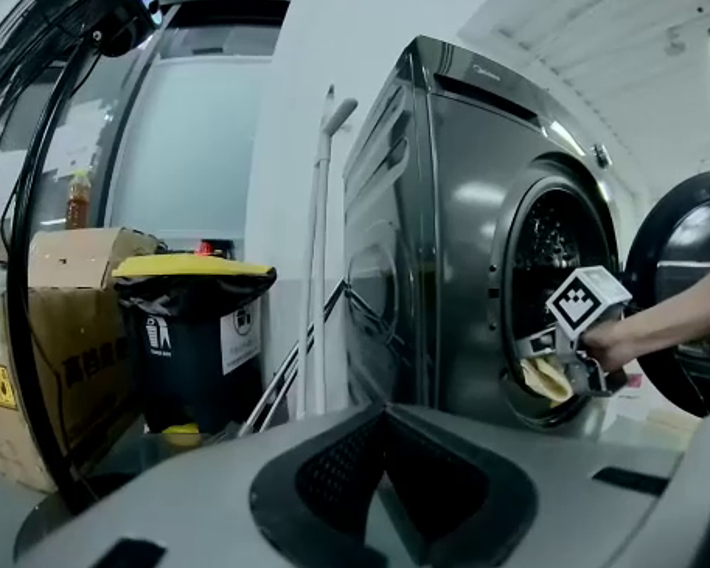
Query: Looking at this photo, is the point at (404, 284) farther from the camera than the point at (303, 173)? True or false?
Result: False.
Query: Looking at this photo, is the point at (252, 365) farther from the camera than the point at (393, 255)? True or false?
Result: True.
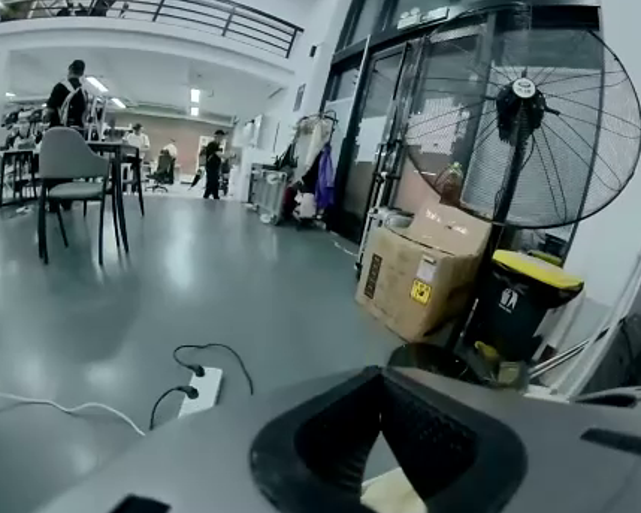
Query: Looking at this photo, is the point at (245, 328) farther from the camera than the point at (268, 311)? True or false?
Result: False.
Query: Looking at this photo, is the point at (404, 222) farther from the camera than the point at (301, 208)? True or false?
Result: False.
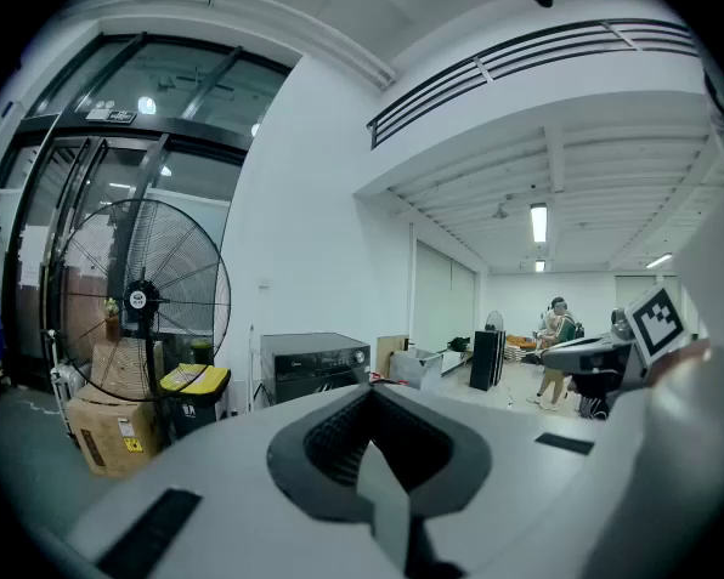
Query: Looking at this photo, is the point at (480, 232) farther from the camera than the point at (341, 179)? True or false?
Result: True.
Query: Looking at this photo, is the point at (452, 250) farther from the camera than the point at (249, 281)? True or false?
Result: True.
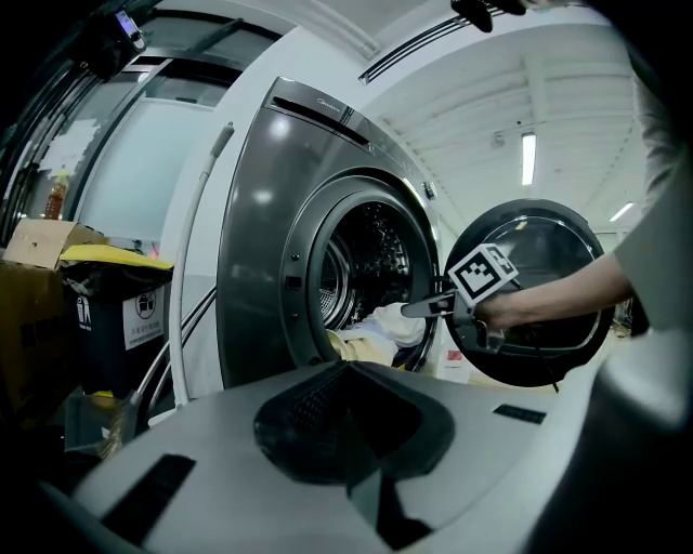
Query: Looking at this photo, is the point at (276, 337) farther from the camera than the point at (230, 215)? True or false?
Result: True.
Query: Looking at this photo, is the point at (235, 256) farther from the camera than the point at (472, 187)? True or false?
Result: False.
